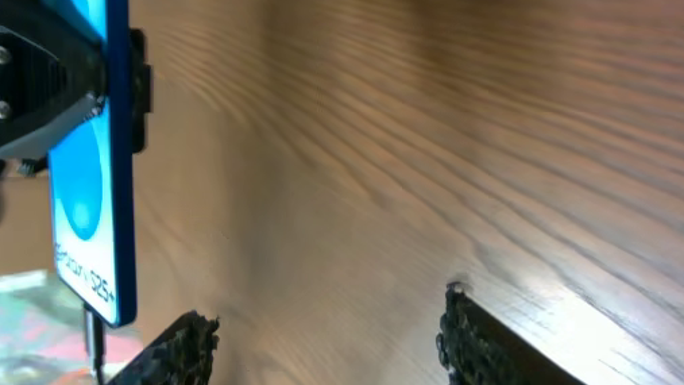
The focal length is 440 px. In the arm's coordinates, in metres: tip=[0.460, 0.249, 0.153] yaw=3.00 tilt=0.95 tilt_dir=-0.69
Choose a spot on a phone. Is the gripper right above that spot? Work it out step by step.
Phone: at (88, 196)
Going straight down, the gripper lands at: (585, 261)
Error right in the image ≈ -0.109 m
Error up in the image ≈ 0.029 m
Image right, in the arm's axes = (cos(yaw), sin(yaw)) = (cos(3.00), sin(3.00)) = (-0.990, 0.141)
Image up, in the arm's axes = (-sin(yaw), cos(yaw)) = (-0.141, -0.990)
Move = error right × image right + error up × image up = -0.109 × (-0.990, 0.141) + 0.029 × (-0.141, -0.990) = (0.104, -0.044) m
Target = tip + move = (0.460, 0.249) + (0.104, -0.044) = (0.564, 0.205) m
Length of the move = √(0.104² + (-0.044)²) = 0.113 m
Lined up (within 0.02 m)? 0.113 ≥ 0.02, so no
